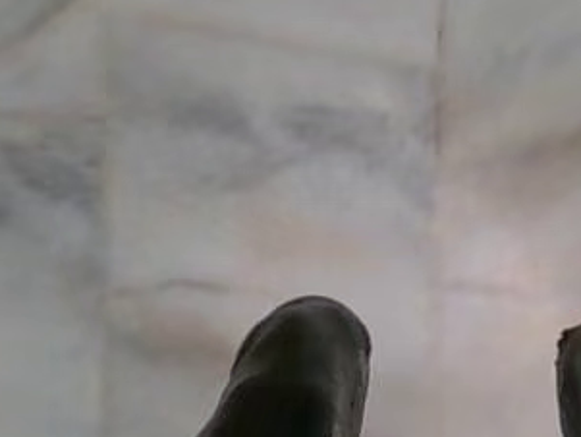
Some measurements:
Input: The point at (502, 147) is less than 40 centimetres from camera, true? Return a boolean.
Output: False
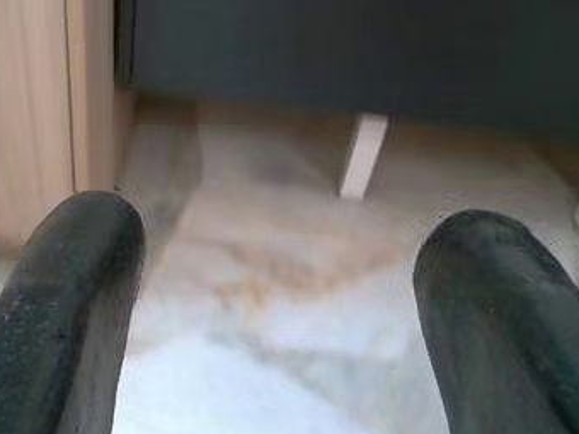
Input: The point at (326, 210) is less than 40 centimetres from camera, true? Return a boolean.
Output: False
